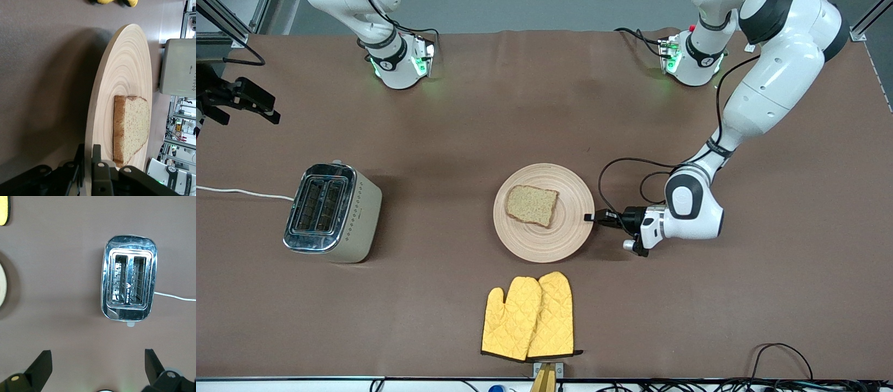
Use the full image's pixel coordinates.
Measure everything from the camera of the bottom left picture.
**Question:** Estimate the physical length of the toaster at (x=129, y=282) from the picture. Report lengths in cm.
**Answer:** 24.5cm

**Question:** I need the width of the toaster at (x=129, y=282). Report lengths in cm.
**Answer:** 15.4cm

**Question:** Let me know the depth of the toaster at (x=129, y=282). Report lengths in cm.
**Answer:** 45.3cm

